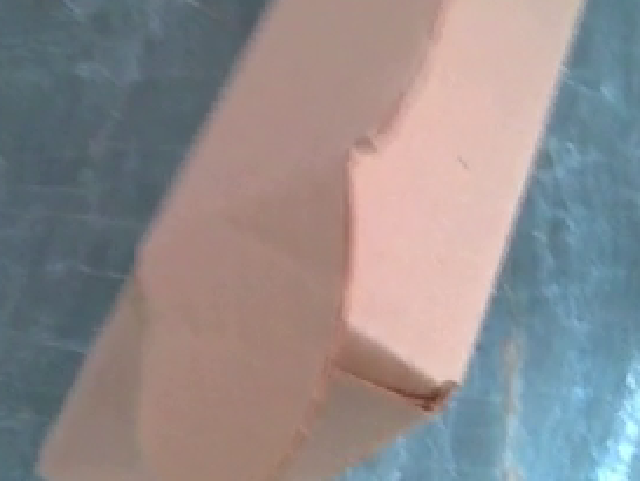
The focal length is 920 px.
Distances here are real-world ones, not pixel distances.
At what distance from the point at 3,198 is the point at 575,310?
15.9 centimetres

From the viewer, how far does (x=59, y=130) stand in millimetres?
246

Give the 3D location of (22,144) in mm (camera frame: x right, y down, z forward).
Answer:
(-81, -26, 242)

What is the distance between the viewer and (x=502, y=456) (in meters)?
0.25

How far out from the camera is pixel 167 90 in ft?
0.85

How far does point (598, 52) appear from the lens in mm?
296

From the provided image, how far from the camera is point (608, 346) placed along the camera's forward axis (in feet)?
0.89

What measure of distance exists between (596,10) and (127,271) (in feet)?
0.54

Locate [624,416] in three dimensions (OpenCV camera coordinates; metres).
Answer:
(0.080, 0.047, 0.266)

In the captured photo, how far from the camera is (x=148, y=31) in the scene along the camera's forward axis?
26.1 centimetres

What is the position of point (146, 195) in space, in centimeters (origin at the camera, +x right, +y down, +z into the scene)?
(-4.7, -1.2, 24.8)

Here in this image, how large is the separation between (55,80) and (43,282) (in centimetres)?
5.8

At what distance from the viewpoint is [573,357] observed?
0.27 metres

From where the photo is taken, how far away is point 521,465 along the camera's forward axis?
0.25m

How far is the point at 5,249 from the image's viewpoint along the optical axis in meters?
0.23
